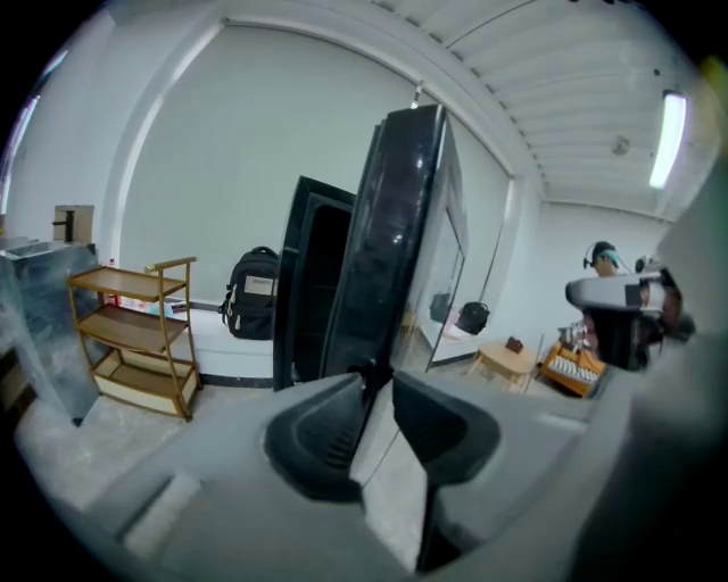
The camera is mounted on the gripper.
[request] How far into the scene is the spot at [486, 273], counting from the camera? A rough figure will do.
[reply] ~195 cm
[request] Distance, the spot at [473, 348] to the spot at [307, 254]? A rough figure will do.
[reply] ~227 cm
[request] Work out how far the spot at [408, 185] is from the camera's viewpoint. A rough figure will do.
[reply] ~8 cm
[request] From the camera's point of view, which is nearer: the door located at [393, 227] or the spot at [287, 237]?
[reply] the door located at [393, 227]
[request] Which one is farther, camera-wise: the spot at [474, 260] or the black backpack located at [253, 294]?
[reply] the spot at [474, 260]
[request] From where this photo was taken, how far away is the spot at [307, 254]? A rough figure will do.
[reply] ~23 cm
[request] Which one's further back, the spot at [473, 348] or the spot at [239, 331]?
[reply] the spot at [473, 348]
